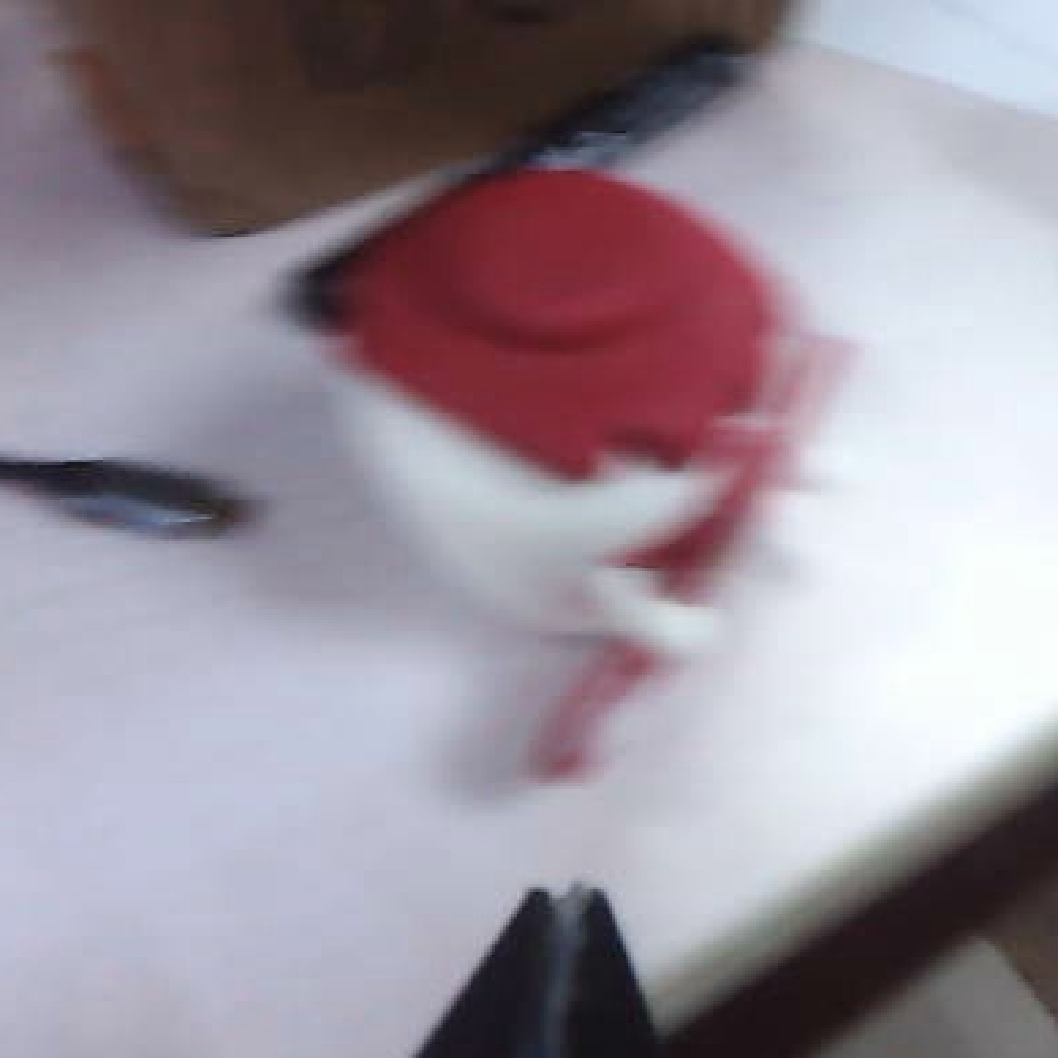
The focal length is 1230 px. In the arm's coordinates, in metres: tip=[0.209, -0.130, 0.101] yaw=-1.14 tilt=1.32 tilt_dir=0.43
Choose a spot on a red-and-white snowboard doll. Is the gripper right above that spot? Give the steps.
Red-and-white snowboard doll: at (548, 395)
Going straight down, the gripper lands: below the picture
Error right in the picture ~ -0.010 m
Error up in the picture ~ 0.078 m
Picture right, in the arm's axes = (cos(yaw), sin(yaw)) = (cos(-1.14), sin(-1.14)) = (0.418, -0.909)
Picture up, in the arm's axes = (-sin(yaw), cos(yaw)) = (0.909, 0.418)
Move = error right * picture right + error up * picture up = -0.010 * (0.418, -0.909) + 0.078 * (0.909, 0.418) = (0.067, 0.042) m
New position = tip + move = (0.209, -0.130) + (0.067, 0.042) = (0.276, -0.088) m
Distance to move = sqrt(0.067**2 + 0.042**2) = 0.079 m
Lined up (within 0.02 m)? 0.079 >= 0.02, so no
